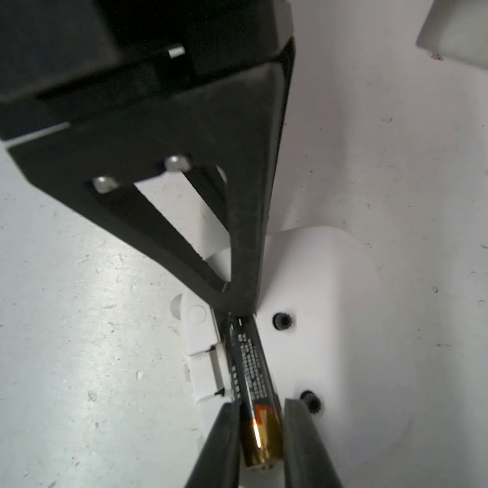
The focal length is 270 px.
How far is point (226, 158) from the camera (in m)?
0.060
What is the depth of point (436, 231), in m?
0.175
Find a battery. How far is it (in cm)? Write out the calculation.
Location: (251, 383)
Edges: (233, 395), (273, 388)
Apparent span = sqrt((273 - 233)**2 + (395 - 388)**2) = 41 px
Physical span ~ 1.5 cm
Distance from the camera = focal length * physical span / apparent span = 270 * 1.5 / 41 = 9.9 cm
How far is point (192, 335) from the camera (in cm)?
10.7
